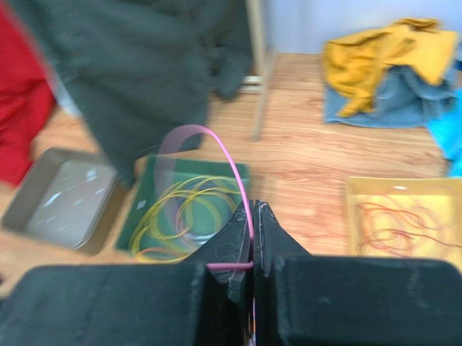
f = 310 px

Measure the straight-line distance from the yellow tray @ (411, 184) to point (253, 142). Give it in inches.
12.1
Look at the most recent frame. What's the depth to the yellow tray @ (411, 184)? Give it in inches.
19.6
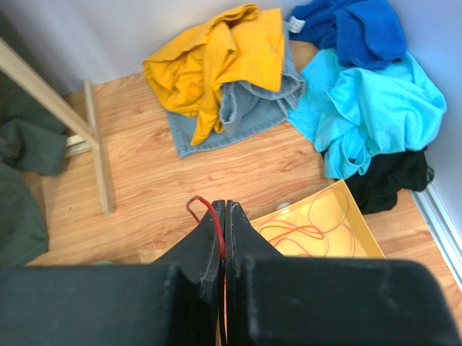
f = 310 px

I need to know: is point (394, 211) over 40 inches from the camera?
Nope
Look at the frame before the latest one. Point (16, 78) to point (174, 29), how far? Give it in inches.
16.9
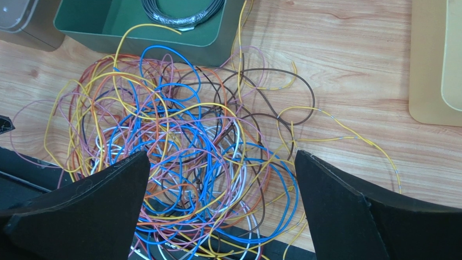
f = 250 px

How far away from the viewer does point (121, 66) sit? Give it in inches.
13.1
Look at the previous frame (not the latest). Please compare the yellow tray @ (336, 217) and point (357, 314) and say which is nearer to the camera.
point (357, 314)
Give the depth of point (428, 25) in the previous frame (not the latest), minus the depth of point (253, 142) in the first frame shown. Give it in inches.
-7.8
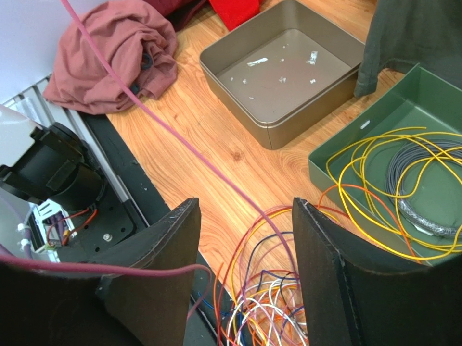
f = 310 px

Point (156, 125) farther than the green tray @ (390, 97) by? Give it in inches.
5.3
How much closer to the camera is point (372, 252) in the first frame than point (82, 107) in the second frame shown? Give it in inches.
3.6
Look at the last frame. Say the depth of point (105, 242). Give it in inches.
16.2
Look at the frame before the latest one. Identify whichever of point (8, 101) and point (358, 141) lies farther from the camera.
point (8, 101)
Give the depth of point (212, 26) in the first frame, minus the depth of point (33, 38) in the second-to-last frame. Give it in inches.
9.3
